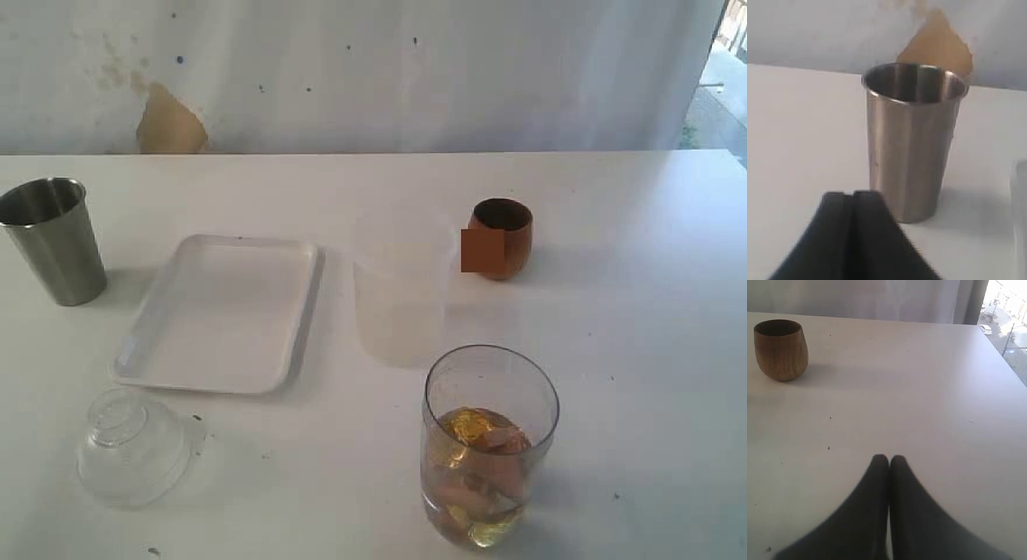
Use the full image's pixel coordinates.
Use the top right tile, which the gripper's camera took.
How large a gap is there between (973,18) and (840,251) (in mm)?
686

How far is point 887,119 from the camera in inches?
15.67

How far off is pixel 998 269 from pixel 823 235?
35.1cm

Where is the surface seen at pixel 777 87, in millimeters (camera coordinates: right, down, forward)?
(-153, -73, 696)

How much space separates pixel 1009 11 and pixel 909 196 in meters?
0.398

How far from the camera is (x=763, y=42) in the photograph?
2.552 ft

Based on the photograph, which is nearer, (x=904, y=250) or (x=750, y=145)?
(x=904, y=250)

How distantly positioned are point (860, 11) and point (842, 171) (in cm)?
31.1

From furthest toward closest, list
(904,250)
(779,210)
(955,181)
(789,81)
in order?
(789,81)
(955,181)
(779,210)
(904,250)

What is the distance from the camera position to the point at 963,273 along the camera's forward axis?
1.357 feet

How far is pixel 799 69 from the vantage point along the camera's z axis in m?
0.762

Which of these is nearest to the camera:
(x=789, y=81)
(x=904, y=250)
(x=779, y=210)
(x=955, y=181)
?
(x=904, y=250)

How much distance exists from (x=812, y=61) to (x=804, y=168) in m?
0.307

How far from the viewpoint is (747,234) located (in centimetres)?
42.7

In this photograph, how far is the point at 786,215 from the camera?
452 mm

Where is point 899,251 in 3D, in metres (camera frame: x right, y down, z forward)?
(0.002, 0.019, 0.091)

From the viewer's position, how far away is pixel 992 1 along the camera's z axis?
72.0cm

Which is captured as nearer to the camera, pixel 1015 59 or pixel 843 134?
pixel 843 134

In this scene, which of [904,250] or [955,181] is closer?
[904,250]

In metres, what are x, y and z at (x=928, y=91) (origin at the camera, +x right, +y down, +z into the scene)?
(0.038, -0.045, 0.466)

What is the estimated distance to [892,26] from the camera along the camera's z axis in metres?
0.748

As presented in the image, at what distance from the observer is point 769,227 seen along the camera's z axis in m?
0.437

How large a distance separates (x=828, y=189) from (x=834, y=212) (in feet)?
1.287
